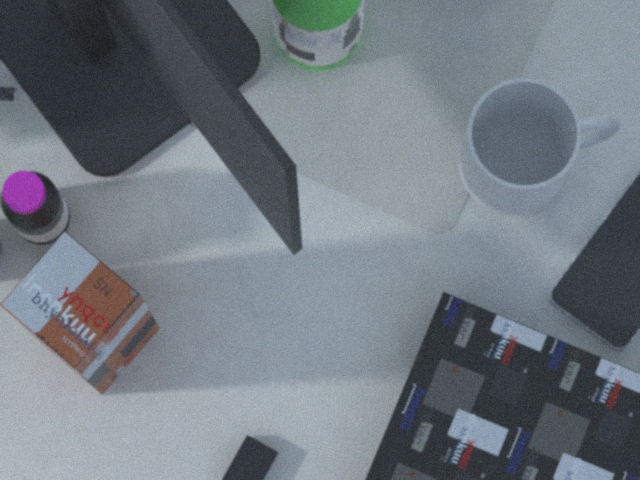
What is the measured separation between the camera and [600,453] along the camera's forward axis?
1726mm

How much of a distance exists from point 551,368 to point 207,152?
31.9 centimetres

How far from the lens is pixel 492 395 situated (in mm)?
1733

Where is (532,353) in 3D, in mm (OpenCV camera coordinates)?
(158, 85, 1738)

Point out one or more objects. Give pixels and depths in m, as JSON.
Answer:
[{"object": "bottle", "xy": [34, 207], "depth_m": 1.695}]

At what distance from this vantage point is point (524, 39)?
183.2 centimetres

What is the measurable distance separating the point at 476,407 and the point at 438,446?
0.133 ft

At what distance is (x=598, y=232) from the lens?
5.908ft

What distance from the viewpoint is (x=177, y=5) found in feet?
5.994

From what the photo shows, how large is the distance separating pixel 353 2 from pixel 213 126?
0.175 meters

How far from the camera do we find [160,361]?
5.888ft

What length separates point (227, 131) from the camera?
150.9 centimetres

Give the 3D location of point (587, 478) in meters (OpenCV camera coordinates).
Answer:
(0.198, 0.176, 1.723)

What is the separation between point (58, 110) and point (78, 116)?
16mm

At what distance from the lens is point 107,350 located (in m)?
1.659
